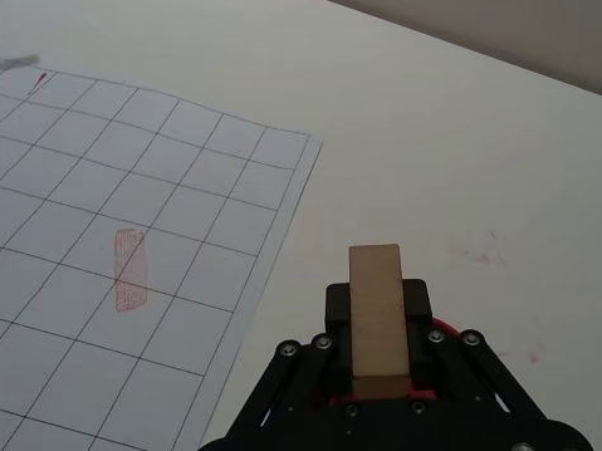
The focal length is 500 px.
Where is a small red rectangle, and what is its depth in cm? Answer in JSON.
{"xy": [127, 271], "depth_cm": 22.1}
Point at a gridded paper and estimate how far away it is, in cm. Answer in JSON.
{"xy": [114, 195], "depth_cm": 24.3}
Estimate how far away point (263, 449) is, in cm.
10.0
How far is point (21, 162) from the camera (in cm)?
24.6
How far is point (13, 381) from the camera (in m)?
0.187
